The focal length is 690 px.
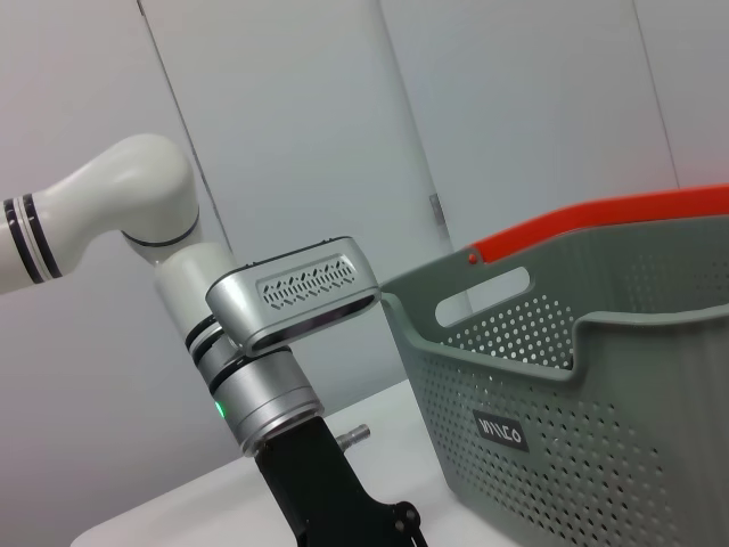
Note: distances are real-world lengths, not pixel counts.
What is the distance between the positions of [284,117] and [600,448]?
27.35 inches

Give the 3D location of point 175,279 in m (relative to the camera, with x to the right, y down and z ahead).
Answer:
(-0.156, 0.003, 0.553)

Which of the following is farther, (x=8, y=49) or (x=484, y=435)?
(x=8, y=49)

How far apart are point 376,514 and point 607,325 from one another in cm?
22.1

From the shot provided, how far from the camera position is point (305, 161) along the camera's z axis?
0.96 m

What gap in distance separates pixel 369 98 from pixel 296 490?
64.5cm

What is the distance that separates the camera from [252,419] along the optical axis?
479 mm

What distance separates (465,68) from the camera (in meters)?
0.86

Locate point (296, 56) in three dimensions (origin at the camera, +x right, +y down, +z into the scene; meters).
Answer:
(-0.103, -0.300, 0.948)

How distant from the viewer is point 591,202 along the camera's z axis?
66.8cm

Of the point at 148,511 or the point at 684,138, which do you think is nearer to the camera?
the point at 684,138

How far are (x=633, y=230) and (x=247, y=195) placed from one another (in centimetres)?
52.4

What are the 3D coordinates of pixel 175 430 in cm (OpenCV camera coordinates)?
(-27.3, 21.5, 96.7)

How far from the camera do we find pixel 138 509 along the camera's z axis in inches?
33.04

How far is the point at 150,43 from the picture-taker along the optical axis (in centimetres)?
90.7

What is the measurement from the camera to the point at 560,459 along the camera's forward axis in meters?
0.42

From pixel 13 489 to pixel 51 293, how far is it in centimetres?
26.9

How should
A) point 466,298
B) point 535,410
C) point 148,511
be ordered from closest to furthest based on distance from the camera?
point 535,410 → point 148,511 → point 466,298

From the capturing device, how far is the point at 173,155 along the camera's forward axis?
558mm

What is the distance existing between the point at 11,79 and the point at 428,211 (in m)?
0.57

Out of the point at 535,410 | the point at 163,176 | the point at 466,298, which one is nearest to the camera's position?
the point at 535,410

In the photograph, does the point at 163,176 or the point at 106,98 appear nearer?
the point at 163,176

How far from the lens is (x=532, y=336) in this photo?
2.241 ft
